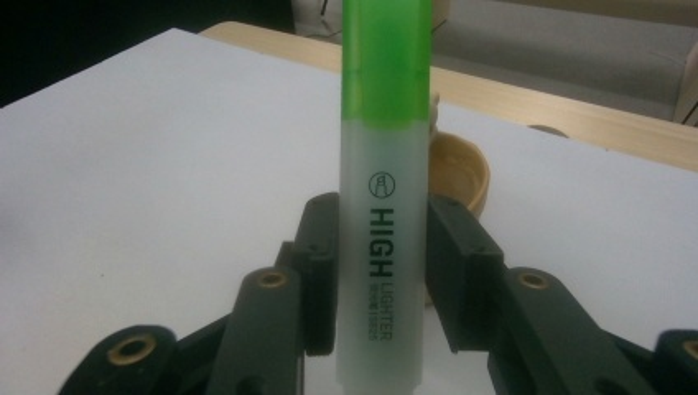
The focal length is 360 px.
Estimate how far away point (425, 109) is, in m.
0.090
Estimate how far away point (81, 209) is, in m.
0.299
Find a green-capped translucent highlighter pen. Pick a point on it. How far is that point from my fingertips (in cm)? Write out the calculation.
Where the fingertips would meet: pixel (376, 218), depth ≈ 11.2 cm
Green-capped translucent highlighter pen: pixel (386, 48), depth ≈ 8.6 cm
Forward = object depth - fingertip depth = 8.6 - 11.2 = -2.6 cm
Right of the fingertips ≈ 0.0 cm
Down from the fingertips ≈ -4.2 cm
Distance = √(forward² + right² + down²) = √((-2.6)² + 0.0² + (-4.2)²) = 4.9 cm
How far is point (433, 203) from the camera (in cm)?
9.5
